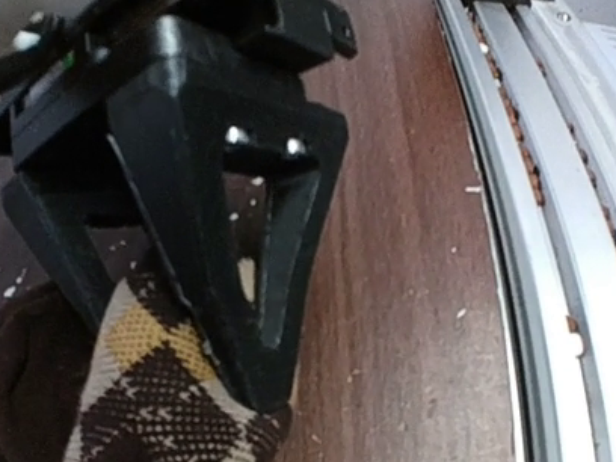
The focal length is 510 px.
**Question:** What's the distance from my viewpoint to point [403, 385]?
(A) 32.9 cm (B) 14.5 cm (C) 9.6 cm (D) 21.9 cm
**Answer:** B

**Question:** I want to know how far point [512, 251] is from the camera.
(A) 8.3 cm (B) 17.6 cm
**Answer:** B

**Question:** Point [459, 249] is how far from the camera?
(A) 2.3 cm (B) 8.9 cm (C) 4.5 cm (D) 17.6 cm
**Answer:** D

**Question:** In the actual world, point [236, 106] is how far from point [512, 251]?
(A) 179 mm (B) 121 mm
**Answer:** B

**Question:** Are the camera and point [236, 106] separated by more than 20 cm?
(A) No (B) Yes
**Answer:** A

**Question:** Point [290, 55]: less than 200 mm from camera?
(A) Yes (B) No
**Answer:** A

